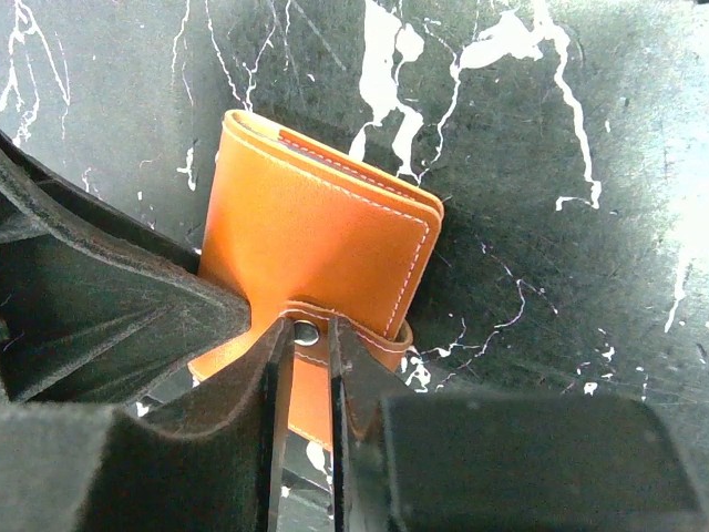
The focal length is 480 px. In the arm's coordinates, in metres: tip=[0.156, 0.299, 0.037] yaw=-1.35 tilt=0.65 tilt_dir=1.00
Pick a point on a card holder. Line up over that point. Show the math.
Card holder: at (321, 233)
Spot straight below the gripper: (318, 318)
Gap right in the picture ~ 0.001 m
Gap up in the picture ~ 0.029 m
Picture right, in the arm's axes = (cos(yaw), sin(yaw)) = (cos(-1.35), sin(-1.35)) = (0.219, -0.976)
Picture up, in the arm's axes = (-sin(yaw), cos(yaw)) = (0.976, 0.219)
Move = gap right * picture right + gap up * picture up = 0.001 * (0.219, -0.976) + 0.029 * (0.976, 0.219) = (0.029, 0.005) m
Target = tip + move = (0.156, 0.299) + (0.029, 0.005) = (0.185, 0.304) m
Length of the move = sqrt(0.029**2 + 0.005**2) = 0.029 m
Lined up already (within 0.02 m)? 0.029 >= 0.02, so no
